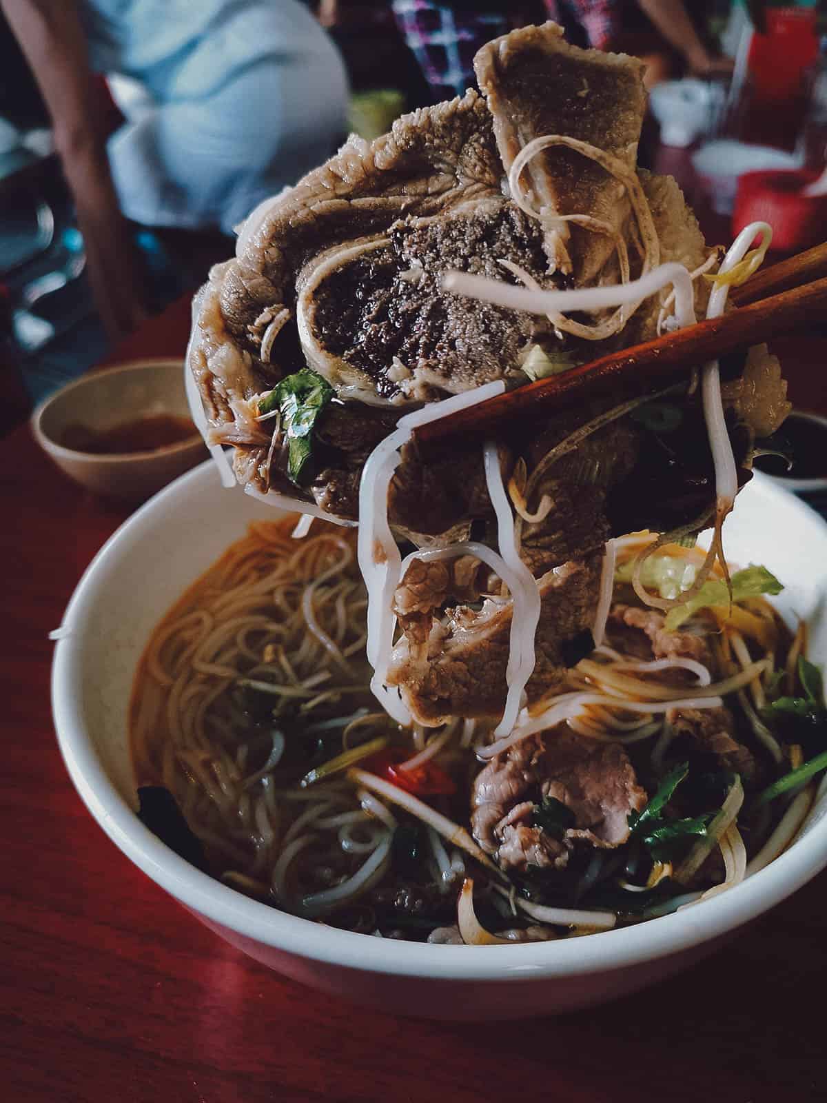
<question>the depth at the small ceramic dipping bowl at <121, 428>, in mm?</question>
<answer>552</answer>
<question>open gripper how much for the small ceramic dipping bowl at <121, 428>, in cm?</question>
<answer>8.0</answer>
